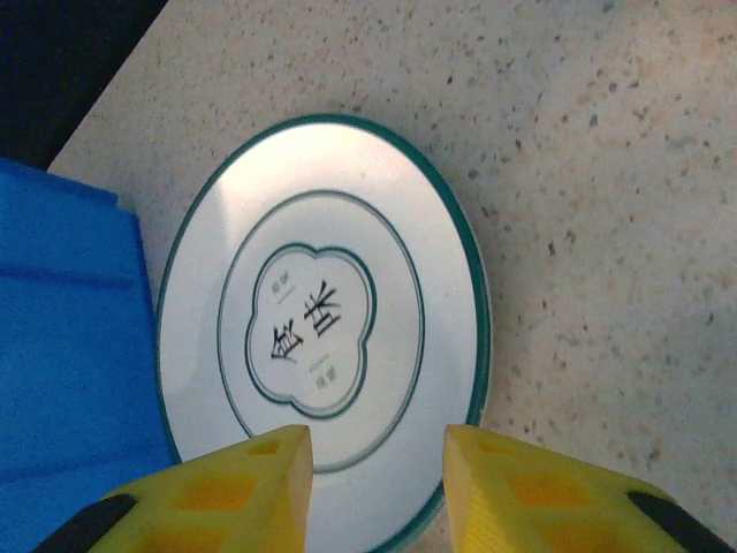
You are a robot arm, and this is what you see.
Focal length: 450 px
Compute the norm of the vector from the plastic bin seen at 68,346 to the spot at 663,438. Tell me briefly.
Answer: It's about 24.8 centimetres.
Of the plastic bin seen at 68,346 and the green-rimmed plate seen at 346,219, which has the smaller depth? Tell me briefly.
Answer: The green-rimmed plate is closest.
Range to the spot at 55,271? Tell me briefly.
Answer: The camera is 22.8 centimetres from the spot at 55,271.
